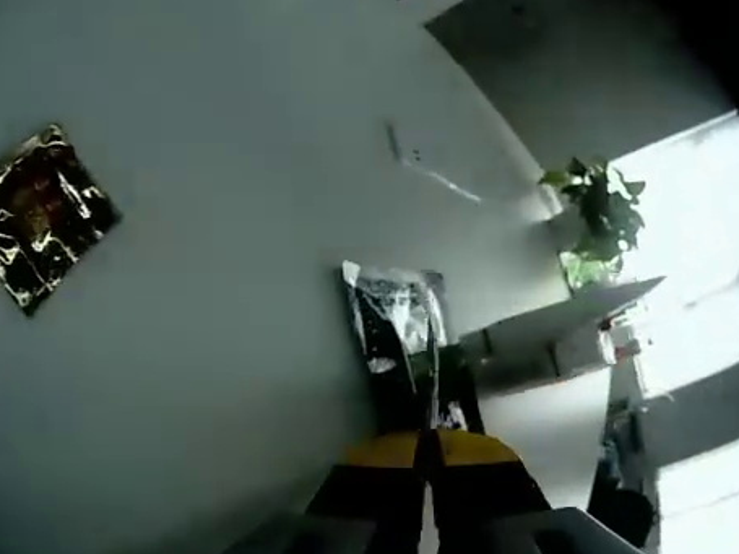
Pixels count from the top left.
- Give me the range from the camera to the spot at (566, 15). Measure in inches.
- 75.0 in
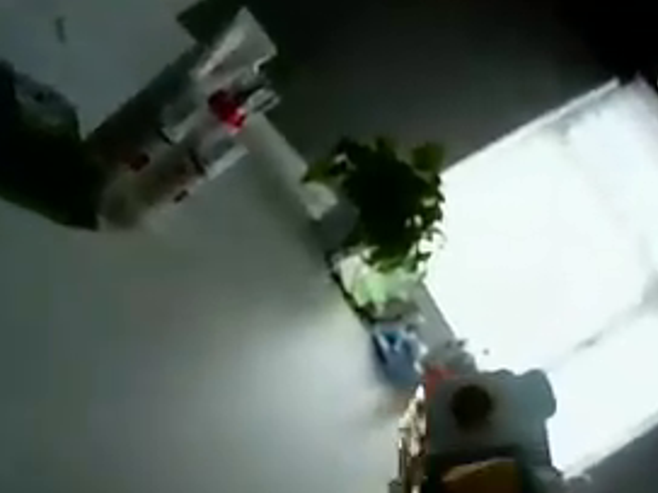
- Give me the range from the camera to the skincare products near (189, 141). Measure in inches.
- 15.7 in
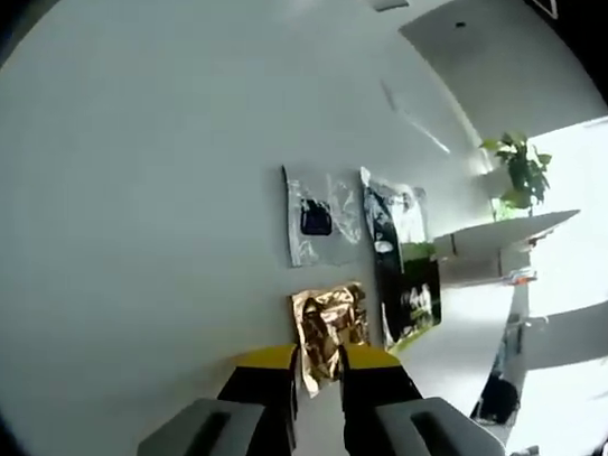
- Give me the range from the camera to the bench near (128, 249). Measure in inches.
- 3.3 in
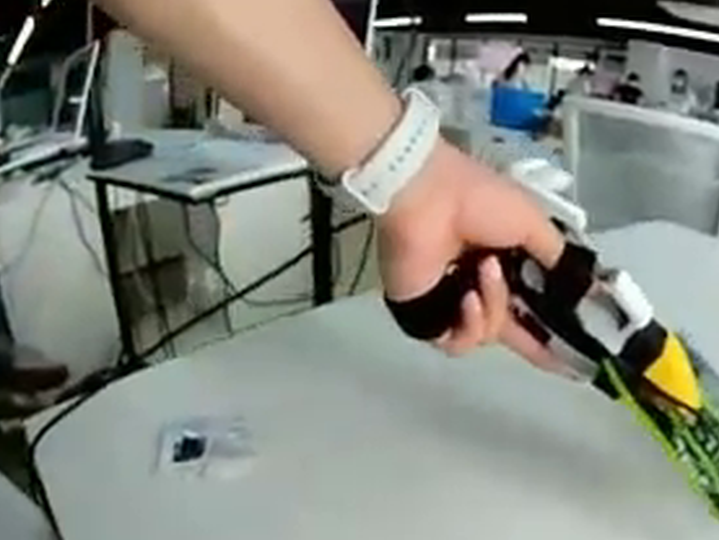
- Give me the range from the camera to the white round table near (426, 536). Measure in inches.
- 10.1 in
